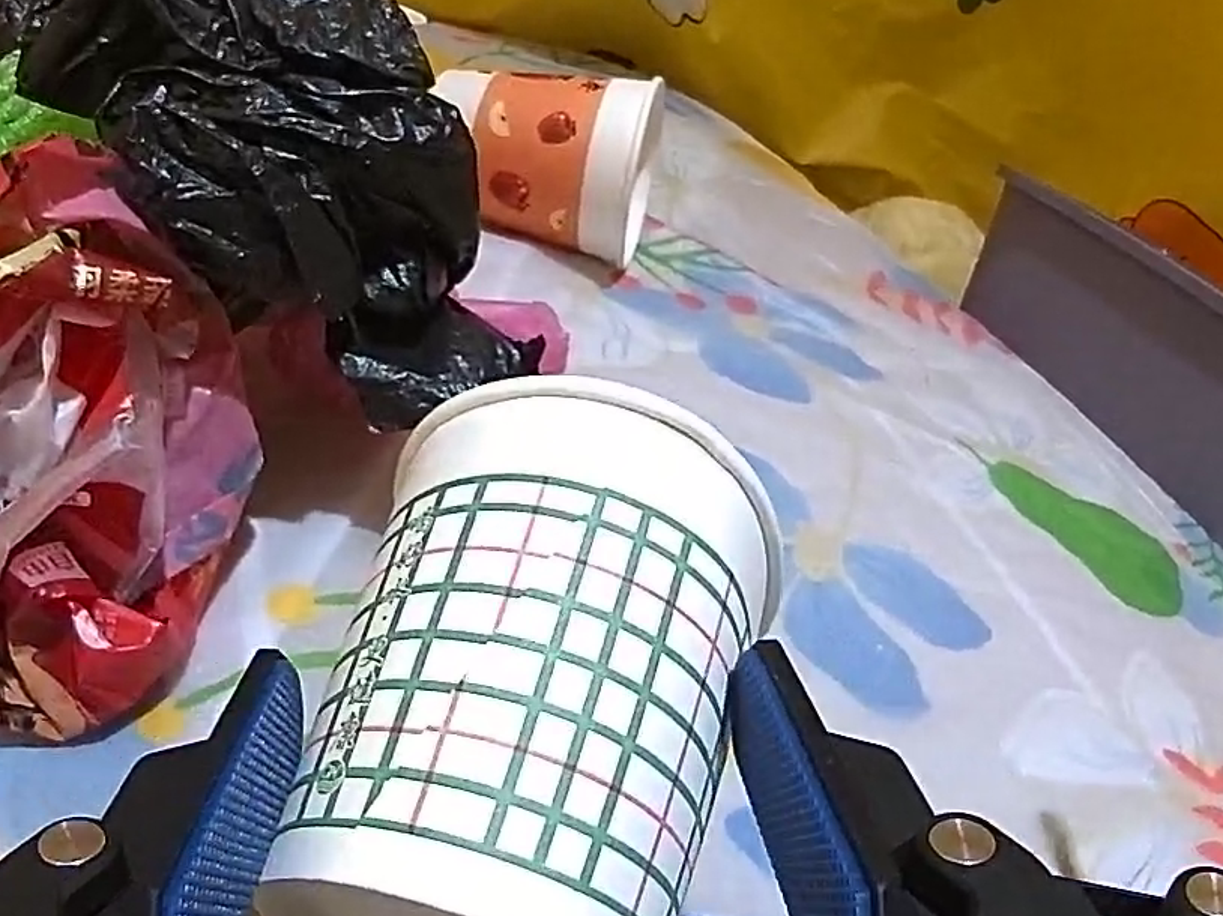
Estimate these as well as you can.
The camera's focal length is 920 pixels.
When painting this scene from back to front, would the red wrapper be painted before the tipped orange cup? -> no
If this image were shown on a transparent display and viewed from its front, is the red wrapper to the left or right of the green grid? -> left
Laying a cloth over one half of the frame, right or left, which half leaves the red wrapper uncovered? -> right
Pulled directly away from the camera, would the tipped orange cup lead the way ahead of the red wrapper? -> yes
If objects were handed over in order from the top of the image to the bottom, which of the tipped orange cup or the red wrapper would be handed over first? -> the tipped orange cup
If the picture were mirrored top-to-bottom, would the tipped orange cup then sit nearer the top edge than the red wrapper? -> no
